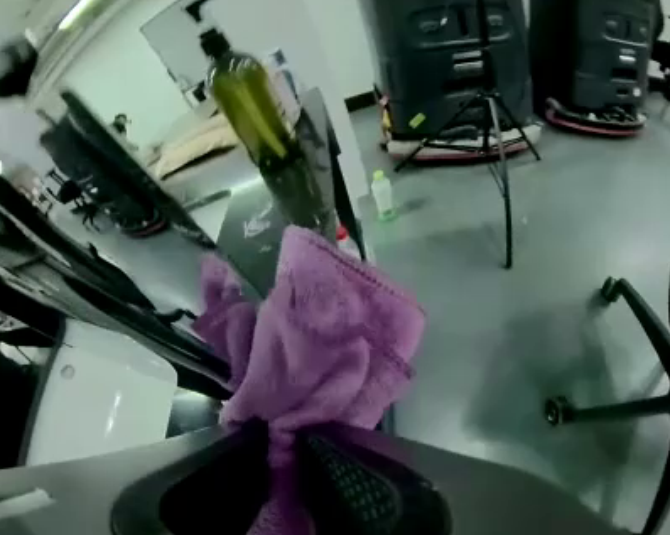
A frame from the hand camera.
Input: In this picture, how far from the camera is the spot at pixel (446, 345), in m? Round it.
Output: roughly 0.63 m
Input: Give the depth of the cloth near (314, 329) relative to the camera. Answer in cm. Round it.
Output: roughly 11 cm
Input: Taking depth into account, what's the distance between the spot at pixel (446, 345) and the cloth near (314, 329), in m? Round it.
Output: roughly 0.63 m
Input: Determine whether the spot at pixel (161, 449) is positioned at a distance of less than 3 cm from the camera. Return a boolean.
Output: false
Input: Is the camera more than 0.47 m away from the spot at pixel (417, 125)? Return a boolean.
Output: true
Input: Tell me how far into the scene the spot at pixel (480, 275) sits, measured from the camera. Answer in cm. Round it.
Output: roughly 73 cm
